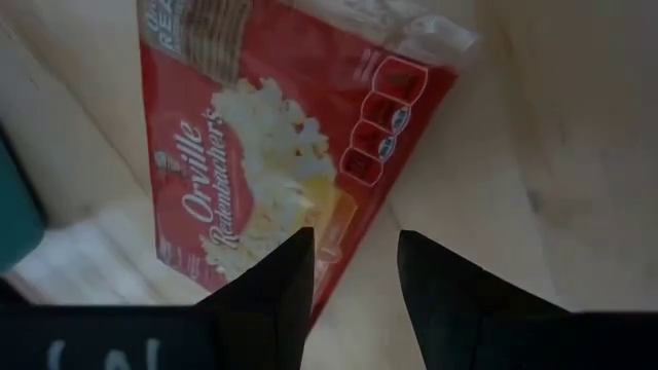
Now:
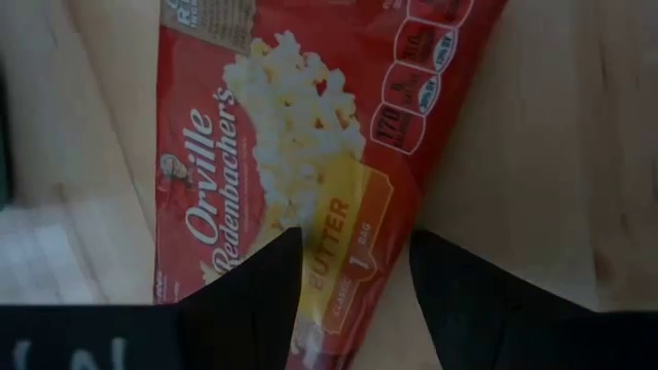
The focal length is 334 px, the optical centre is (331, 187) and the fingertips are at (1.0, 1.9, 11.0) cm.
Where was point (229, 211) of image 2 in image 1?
[222, 201]
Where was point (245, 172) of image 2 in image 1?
[234, 175]
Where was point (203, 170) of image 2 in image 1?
[195, 167]
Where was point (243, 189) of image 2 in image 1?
[233, 187]
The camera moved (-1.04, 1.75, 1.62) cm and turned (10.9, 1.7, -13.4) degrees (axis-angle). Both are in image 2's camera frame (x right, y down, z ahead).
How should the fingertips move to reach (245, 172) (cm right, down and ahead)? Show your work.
In image 1: (234, 175)
Lens distortion: small
Without the rotation = (234, 175) rotated by (-10.9, -1.7, 13.4) degrees = (221, 215)
Shift in y = 215 − 172 = 43 px
Pixels from centre = 215 − 187 = 28 px
Depth = (focal length × move down − pixels from centre × move ahead) ÷ shift = (334 × 1.75 − 28 × 1.62) ÷ 43 = (584.5 − 45.36) ÷ 43 = 539.14 ÷ 43 = 12.5 cm
Right of the camera = (x − centre x) × depth ÷ focal length = (245 − 331) × 12.5 ÷ 334 = -3.2 cm
Down from the camera = (y − centre y) × depth ÷ focal length = (172 − 187) × 12.5 ÷ 334 = -0.6 cm
From the fingertips = (right, down, depth) − fingertips = (-3.2, -0.6, 12.5) − (1.0, 1.9, 11.0) = (-4.2, -2.5, 1.5) cm
Between the fingers? no
